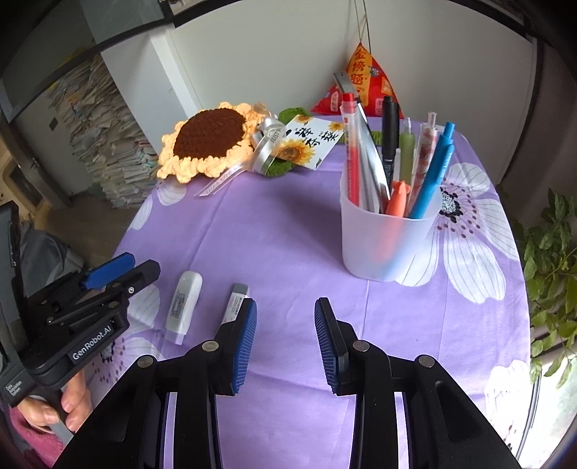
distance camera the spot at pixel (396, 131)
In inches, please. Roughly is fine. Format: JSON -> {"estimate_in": 5}
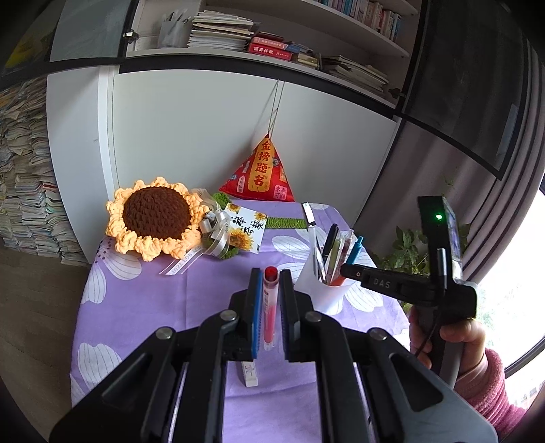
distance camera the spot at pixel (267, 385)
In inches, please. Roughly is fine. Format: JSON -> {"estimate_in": 8}
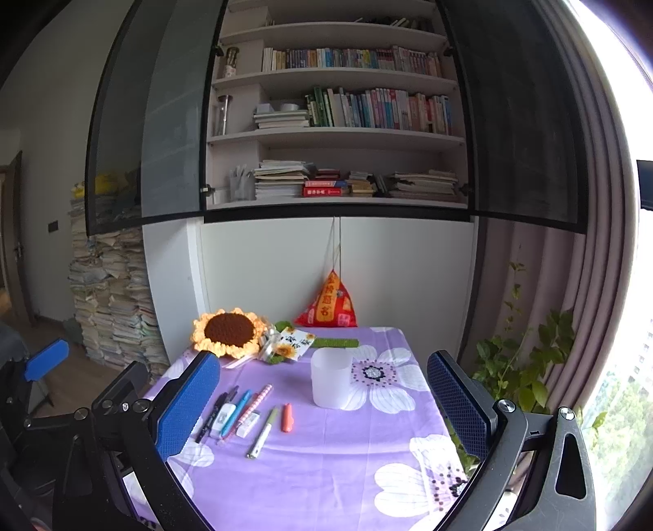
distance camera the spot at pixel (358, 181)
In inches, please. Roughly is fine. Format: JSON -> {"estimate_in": 36}
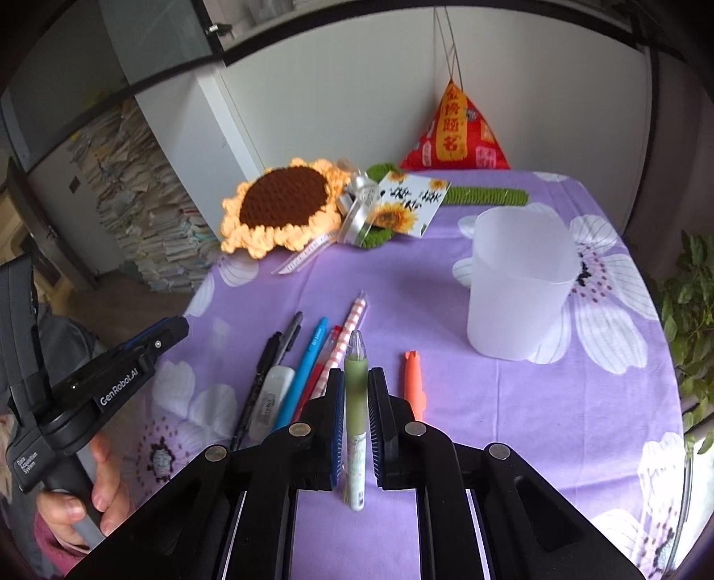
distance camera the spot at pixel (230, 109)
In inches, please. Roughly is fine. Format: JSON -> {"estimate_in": 20}
